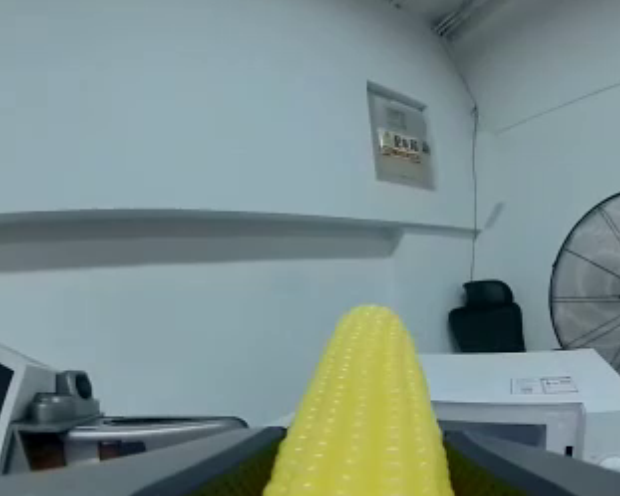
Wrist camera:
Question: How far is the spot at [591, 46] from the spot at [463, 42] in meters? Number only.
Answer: 0.95

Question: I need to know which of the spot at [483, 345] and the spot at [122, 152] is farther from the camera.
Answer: spot at [483, 345]

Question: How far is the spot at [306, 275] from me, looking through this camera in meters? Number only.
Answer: 1.31

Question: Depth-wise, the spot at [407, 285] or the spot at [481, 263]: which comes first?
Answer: spot at [407, 285]

